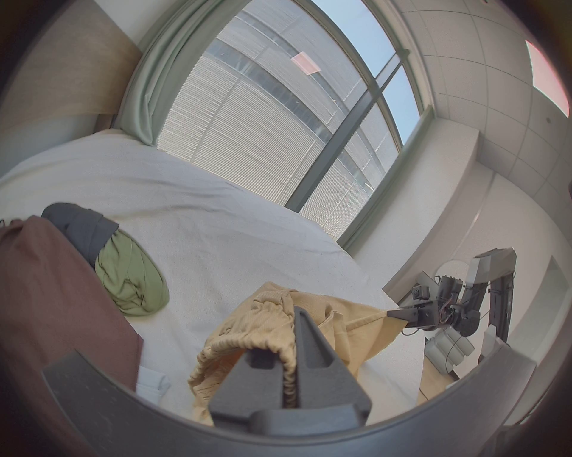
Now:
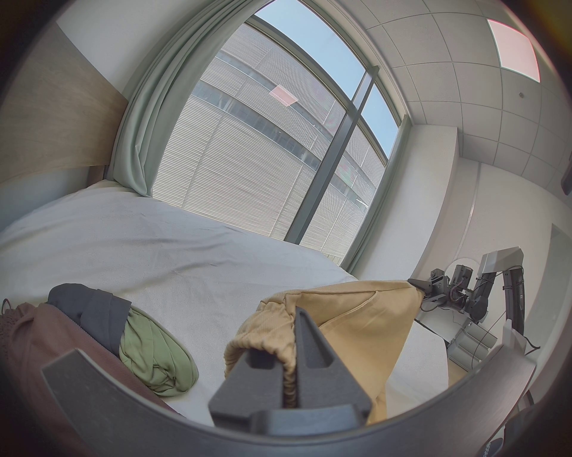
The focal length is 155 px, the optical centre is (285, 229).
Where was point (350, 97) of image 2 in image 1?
[375, 75]
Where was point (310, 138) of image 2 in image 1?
[327, 112]
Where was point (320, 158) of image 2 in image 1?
[333, 132]
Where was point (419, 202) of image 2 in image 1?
[426, 197]
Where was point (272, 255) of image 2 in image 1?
[269, 217]
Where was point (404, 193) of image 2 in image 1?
[412, 184]
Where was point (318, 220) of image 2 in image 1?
[321, 194]
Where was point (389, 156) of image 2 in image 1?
[404, 143]
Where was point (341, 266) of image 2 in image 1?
[338, 242]
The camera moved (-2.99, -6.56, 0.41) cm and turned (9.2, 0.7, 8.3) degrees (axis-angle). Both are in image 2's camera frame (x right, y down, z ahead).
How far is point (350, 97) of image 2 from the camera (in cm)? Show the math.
Match in image 1: (375, 75)
Lens distortion: too large to triangulate
Depth by eye ≈ 141.0 cm
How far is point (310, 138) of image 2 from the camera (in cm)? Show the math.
Match in image 1: (327, 112)
Lens distortion: too large to triangulate
Depth by eye ≈ 136.2 cm
